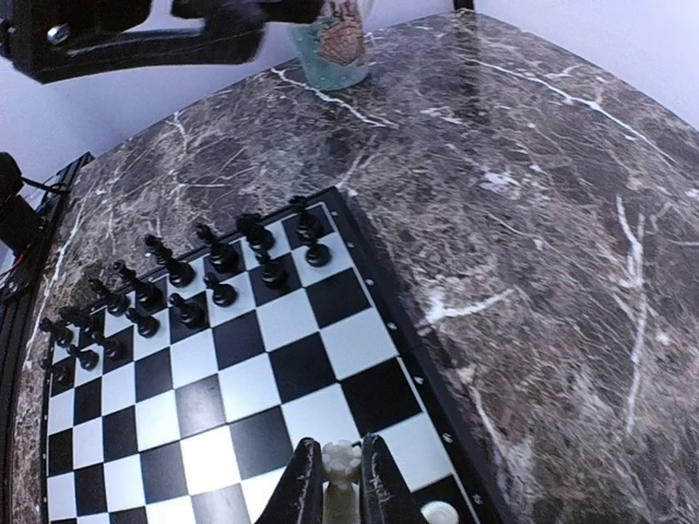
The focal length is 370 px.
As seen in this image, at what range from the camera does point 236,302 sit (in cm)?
22.7

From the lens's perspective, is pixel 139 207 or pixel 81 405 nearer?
pixel 81 405

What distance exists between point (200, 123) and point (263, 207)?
0.775ft

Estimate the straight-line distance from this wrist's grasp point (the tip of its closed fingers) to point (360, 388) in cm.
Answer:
8.3

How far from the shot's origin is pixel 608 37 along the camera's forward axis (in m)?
0.318

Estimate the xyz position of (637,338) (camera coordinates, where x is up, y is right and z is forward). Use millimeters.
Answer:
(-42, 166, 160)

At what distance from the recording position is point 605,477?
12.7 centimetres

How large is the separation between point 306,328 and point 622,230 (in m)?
0.216

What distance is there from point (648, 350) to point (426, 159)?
8.41 inches

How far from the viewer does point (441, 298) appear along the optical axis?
0.212 metres

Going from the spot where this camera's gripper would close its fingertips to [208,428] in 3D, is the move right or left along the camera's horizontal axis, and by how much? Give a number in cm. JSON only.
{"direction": "left", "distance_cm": 7.1}

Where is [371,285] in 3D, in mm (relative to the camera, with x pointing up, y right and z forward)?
(-13, 18, 210)

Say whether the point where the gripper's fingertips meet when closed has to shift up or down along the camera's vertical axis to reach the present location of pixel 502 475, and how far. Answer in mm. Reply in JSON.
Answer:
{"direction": "down", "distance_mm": 48}

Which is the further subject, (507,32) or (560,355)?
(507,32)

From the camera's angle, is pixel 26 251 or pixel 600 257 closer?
pixel 600 257

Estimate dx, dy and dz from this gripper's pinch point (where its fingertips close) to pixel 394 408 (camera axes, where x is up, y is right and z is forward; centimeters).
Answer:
(-1.6, 2.5, 7.1)

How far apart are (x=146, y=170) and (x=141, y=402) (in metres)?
0.313

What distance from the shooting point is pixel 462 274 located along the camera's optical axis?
21.8cm

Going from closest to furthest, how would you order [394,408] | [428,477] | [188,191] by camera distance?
[428,477], [394,408], [188,191]

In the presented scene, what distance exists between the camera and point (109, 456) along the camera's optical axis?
17.8 centimetres

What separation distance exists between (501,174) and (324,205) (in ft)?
0.444

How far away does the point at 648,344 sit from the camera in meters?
0.156

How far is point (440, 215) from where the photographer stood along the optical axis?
0.250 metres

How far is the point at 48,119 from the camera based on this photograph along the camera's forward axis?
475 mm

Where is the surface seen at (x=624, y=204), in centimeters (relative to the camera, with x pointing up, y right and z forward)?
(4.2, 20.5, 21.4)

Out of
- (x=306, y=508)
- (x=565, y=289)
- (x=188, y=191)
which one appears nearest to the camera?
(x=306, y=508)

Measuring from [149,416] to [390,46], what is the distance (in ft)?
1.667
